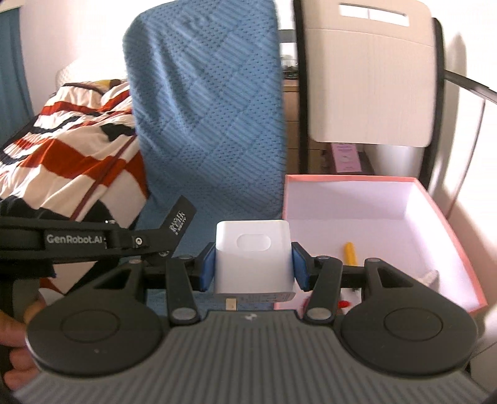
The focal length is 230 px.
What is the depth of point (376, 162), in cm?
103.8
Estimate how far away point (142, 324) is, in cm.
4.9
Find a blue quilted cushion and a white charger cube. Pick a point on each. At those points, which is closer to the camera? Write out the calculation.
Blue quilted cushion: pixel (211, 118), depth ≈ 42.5 cm
White charger cube: pixel (254, 258), depth ≈ 11.4 cm
Compare the depths: 11.4 < 42.5
Closer to the camera: white charger cube
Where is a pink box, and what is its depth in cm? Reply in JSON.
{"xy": [445, 226], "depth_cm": 28.9}
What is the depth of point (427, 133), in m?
0.355
